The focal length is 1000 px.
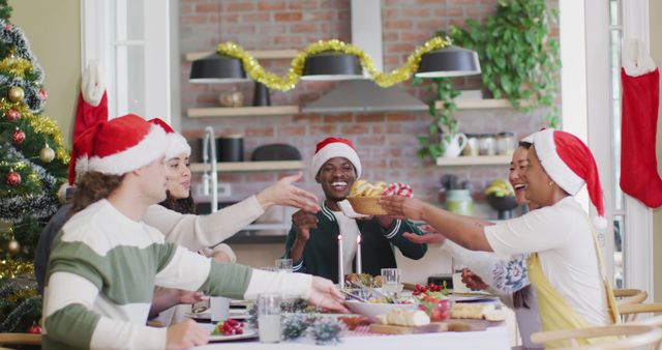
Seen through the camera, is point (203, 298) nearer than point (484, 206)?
Yes

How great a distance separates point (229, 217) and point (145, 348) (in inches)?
35.7

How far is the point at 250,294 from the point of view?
2672 mm

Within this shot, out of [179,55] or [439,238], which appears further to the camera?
[179,55]

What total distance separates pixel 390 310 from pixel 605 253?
1947 millimetres

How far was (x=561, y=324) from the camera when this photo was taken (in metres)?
2.95

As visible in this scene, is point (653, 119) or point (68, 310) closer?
point (68, 310)

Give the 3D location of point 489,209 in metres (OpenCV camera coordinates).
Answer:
(1.20, 0.26, 7.60)

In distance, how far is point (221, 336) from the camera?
2545 mm

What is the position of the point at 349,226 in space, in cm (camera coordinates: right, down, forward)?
(7, 21, 411)

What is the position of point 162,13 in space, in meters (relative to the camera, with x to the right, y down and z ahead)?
(-0.77, -0.74, 4.62)

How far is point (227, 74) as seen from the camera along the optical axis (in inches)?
234

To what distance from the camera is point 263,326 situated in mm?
2475

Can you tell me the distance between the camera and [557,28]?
757 centimetres

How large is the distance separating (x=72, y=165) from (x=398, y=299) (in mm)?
1173

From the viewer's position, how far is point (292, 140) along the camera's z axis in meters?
7.80

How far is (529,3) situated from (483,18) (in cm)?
40

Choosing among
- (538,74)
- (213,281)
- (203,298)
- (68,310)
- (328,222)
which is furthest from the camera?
(538,74)

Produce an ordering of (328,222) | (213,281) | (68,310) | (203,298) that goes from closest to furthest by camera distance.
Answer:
(68,310)
(213,281)
(203,298)
(328,222)

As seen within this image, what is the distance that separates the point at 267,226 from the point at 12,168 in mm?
3396

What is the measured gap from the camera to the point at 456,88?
7.60 meters

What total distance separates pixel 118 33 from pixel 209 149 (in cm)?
317

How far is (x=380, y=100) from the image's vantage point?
7.34m
